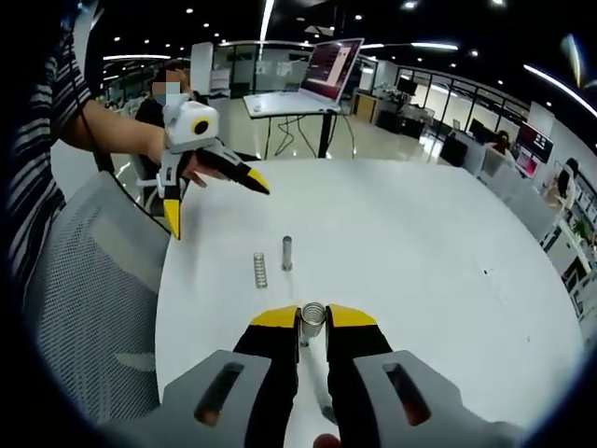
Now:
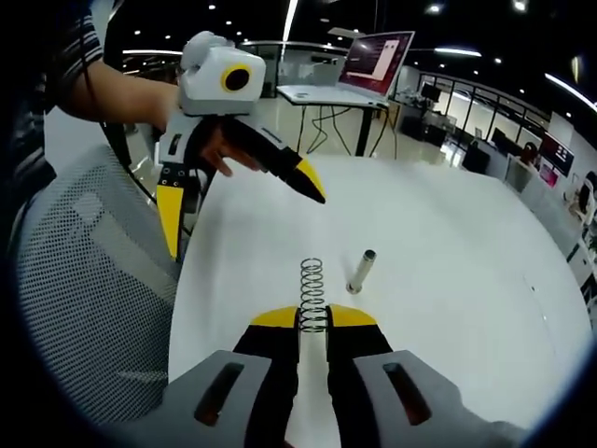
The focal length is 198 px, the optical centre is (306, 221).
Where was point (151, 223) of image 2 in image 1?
[140, 227]
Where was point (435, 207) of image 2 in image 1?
[378, 200]
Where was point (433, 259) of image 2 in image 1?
[363, 246]
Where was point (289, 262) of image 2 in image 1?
[239, 250]
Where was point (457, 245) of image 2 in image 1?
[394, 233]
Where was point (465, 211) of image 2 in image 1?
[413, 202]
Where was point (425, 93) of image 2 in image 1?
[401, 87]
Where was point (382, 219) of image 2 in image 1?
[321, 214]
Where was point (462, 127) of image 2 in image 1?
[440, 119]
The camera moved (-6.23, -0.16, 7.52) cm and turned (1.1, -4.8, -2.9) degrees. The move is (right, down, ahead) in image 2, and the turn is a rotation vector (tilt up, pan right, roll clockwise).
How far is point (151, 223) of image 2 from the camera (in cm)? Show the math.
Same point in image 1: (140, 227)
Lens distortion: too large to triangulate
Depth by eye ≈ 18.1 cm
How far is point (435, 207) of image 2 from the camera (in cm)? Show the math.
Same point in image 1: (378, 200)
Lens distortion: too large to triangulate
Depth by eye ≈ 34.9 cm
